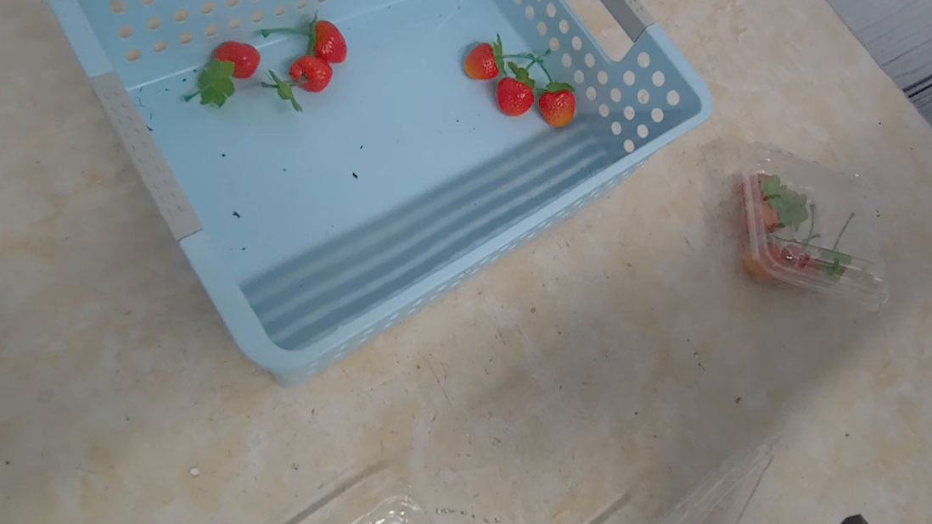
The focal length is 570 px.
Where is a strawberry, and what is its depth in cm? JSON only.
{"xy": [237, 52], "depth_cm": 33.4}
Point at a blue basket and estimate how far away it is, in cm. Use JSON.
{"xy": [333, 212], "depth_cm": 32.7}
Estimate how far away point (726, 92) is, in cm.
47.0
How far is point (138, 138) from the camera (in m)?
0.231
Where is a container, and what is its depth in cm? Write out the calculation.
Location: (808, 215)
Opposite edges: (739, 207), (878, 243)
Span in the image = √((878 − 739)² + (243 − 207)²) = 144 px
True span ≈ 10.1 cm
Distance = focal length × true span / span in the image = 570 × 10.1 / 144 = 40.0 cm
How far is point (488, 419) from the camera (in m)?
0.309
